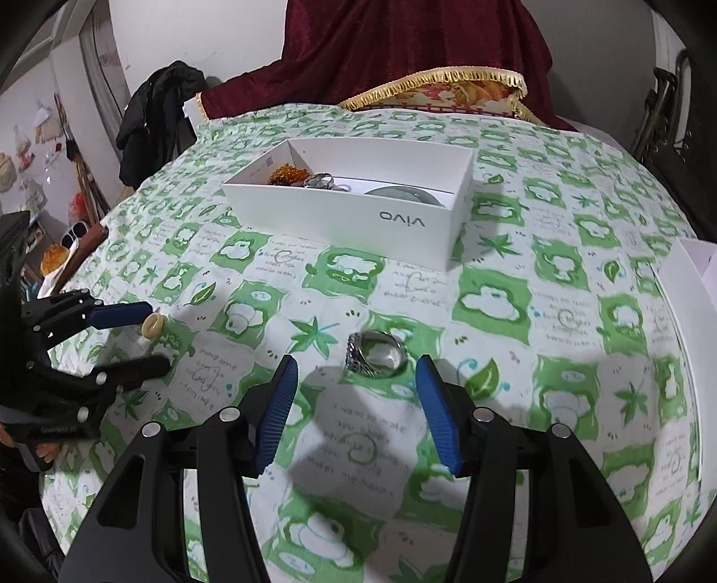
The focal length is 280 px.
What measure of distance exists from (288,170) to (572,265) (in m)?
0.248

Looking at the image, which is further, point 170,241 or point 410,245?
point 170,241

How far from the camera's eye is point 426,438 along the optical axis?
0.337 feet

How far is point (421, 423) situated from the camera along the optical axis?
0.108 m

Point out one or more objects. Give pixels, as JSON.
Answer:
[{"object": "silver ring", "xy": [375, 354]}]

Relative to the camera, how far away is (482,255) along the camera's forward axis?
0.163 meters

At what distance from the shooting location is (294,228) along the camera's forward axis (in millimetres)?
199

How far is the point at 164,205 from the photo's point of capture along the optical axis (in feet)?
1.018

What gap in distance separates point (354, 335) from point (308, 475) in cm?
7.3

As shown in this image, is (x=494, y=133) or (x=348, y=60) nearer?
(x=494, y=133)

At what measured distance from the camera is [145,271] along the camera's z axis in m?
0.215

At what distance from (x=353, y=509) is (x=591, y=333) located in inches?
5.96

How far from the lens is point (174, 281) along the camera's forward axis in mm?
197

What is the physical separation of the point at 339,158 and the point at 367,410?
219mm

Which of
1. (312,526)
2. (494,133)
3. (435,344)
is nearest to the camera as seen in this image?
(312,526)

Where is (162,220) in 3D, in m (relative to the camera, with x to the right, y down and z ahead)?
(-0.245, -0.093, 0.277)

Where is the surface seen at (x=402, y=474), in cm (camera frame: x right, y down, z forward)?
(1.9, 7.4, 9.4)

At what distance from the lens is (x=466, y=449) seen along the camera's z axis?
0.061 meters
